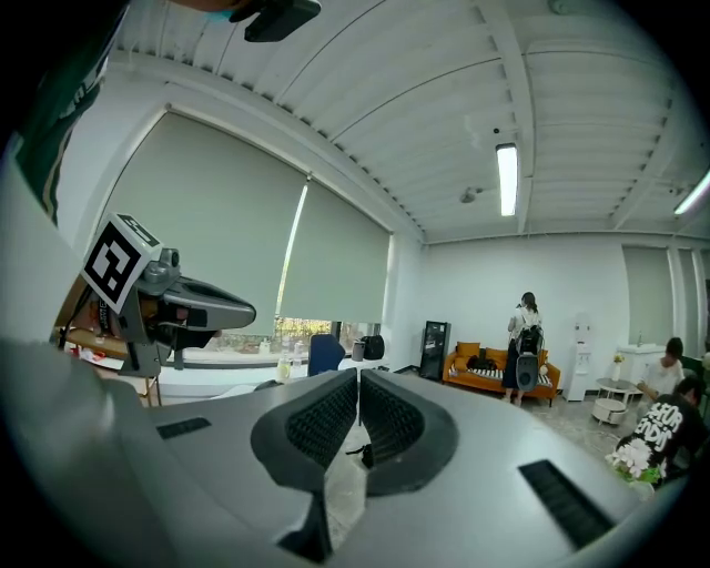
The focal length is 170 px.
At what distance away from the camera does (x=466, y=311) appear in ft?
10.441

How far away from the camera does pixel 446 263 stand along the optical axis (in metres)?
3.675

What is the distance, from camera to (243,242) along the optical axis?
1459 mm

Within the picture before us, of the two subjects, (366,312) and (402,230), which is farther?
(402,230)

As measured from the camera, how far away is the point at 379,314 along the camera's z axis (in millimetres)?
3116

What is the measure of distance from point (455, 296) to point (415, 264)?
1158mm

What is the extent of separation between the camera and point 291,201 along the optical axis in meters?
1.820

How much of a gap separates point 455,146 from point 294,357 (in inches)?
127.62

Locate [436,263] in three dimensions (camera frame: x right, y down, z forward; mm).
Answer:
(1878, -528, 3833)

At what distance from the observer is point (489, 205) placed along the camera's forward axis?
7.878 feet

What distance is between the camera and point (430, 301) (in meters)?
3.755

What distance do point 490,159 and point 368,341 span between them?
327.4 cm

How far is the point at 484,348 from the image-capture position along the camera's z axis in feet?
8.964

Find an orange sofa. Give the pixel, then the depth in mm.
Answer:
(479, 383), 2129 mm

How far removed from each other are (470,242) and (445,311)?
1.695 m

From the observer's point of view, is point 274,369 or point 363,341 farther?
point 363,341

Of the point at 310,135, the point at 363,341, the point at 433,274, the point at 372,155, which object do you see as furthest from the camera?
the point at 433,274

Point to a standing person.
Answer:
[524,333]

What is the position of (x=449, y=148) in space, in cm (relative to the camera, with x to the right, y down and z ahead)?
(112.4, -170.2, 157.6)
